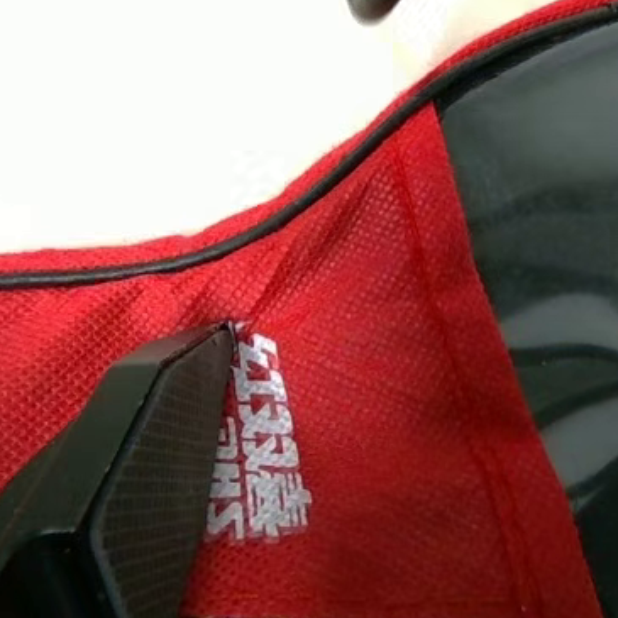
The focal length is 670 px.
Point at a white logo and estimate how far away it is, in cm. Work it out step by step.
Location: (268, 437)
Edges: (255, 540), (279, 350)
Span in pixels = √((279 - 255)² + (540 - 350)²) = 192 px
Physical span ≈ 2.7 cm
Distance from the camera = focal length × physical span / span in pixels = 670 × 2.7 / 192 = 9.4 cm
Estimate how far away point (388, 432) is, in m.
0.095
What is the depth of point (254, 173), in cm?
12.7
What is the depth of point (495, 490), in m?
0.092
